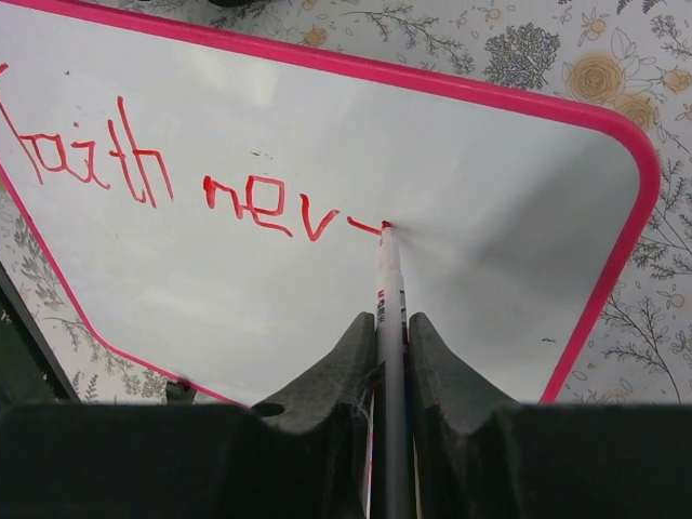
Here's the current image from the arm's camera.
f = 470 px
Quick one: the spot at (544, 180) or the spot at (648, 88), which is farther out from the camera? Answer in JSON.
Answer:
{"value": "spot at (648, 88)"}
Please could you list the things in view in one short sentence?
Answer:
There is a dark gripper holding a marker, a whiteboard with a pink border and red handwriting, and a floral-patterned surface behind it.
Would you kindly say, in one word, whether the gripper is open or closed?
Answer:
Closed
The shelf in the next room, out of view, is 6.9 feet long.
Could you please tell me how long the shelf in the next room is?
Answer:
6.9 feet
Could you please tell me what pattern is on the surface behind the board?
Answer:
Flowers and leafy sprigs
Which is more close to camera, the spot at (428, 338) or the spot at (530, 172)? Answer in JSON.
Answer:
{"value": "spot at (428, 338)"}
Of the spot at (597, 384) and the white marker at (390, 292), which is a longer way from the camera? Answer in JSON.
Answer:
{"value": "spot at (597, 384)"}
